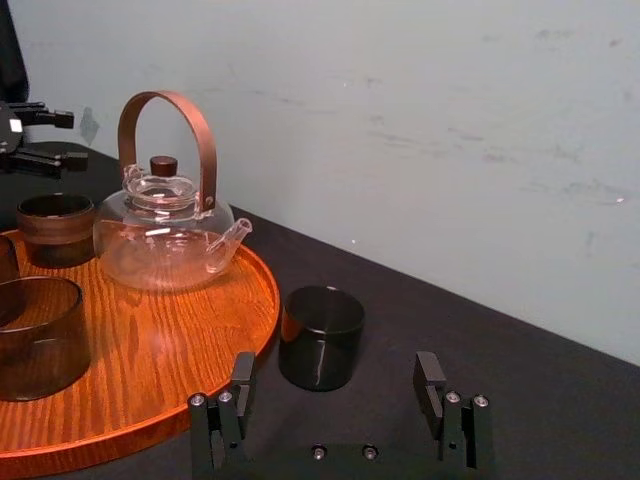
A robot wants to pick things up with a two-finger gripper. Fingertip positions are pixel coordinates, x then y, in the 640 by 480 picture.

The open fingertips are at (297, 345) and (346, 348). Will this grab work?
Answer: No

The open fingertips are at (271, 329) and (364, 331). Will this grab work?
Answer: Yes

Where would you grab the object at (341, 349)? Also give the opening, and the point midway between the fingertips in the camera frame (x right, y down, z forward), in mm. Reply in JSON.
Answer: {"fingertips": [[268, 327], [371, 346]], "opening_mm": 88, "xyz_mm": [-2, 76, 328]}

